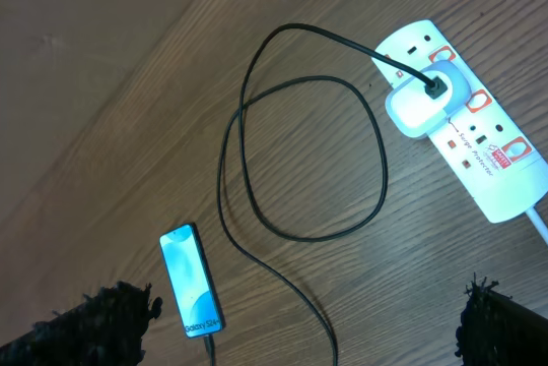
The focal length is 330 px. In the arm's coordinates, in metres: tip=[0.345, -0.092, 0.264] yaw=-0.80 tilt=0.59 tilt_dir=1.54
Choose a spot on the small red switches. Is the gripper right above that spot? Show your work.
Small red switches: at (511, 155)
Spot straight below the gripper: (420, 211)
Gap right in the picture ~ 0.078 m
Gap up in the picture ~ 0.056 m
Picture right, in the arm's axes = (cos(yaw), sin(yaw)) = (cos(-0.80), sin(-0.80)) = (0.697, -0.717)
Picture up, in the arm's axes = (-sin(yaw), cos(yaw)) = (0.717, 0.697)
Move = gap right * picture right + gap up * picture up = 0.078 * (0.697, -0.717) + 0.056 * (0.717, 0.697) = (0.095, -0.017) m
New position = tip + move = (0.345, -0.092) + (0.095, -0.017) = (0.440, -0.109) m
Distance to move = sqrt(0.095**2 + (-0.017)**2) = 0.097 m
Lined up (within 0.02 m)? 0.097 >= 0.02, so no
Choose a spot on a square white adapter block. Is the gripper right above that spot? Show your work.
Square white adapter block: at (423, 108)
Spot straight below the gripper: (420, 211)
Gap right in the picture ~ 0.008 m
Gap up in the picture ~ 0.097 m
Picture right, in the arm's axes = (cos(yaw), sin(yaw)) = (cos(-0.80), sin(-0.80)) = (0.697, -0.717)
Picture up, in the arm's axes = (-sin(yaw), cos(yaw)) = (0.717, 0.697)
Move = gap right * picture right + gap up * picture up = 0.008 * (0.697, -0.717) + 0.097 * (0.717, 0.697) = (0.075, 0.062) m
New position = tip + move = (0.345, -0.092) + (0.075, 0.062) = (0.420, -0.030) m
Distance to move = sqrt(0.075**2 + 0.062**2) = 0.097 m
Lined up (within 0.02 m)? 0.097 >= 0.02, so no
